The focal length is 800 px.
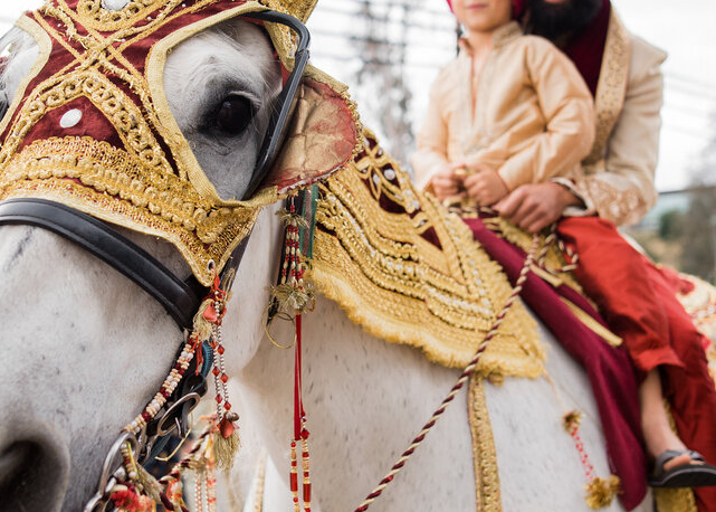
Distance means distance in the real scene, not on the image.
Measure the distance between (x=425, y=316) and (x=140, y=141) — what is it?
79cm

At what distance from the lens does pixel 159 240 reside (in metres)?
1.18

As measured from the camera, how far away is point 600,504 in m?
1.84

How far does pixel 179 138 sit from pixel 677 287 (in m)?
2.35

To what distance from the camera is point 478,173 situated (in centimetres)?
237

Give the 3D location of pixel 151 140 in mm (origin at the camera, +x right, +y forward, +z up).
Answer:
(-296, 1165, 167)

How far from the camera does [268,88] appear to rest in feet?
4.38

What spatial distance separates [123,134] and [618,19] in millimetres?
2187

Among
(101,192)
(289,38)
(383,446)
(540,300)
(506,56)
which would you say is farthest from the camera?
(506,56)

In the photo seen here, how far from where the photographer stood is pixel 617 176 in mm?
2586

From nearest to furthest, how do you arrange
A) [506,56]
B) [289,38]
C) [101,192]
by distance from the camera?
1. [101,192]
2. [289,38]
3. [506,56]

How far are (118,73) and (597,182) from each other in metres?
1.64

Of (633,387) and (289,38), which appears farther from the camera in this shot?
(633,387)

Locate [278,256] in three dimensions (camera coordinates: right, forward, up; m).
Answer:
(-0.15, 1.51, 0.00)

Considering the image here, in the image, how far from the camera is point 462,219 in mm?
2227

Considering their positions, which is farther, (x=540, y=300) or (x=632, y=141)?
(x=632, y=141)

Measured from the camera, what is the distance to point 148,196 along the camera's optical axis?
115 cm

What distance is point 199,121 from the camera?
4.06 feet

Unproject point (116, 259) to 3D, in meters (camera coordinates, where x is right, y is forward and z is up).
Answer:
(-0.32, 1.09, 0.00)

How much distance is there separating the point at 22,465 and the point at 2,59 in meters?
0.71

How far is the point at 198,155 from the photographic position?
1.24 metres

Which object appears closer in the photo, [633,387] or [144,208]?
[144,208]

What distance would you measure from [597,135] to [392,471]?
5.09 ft
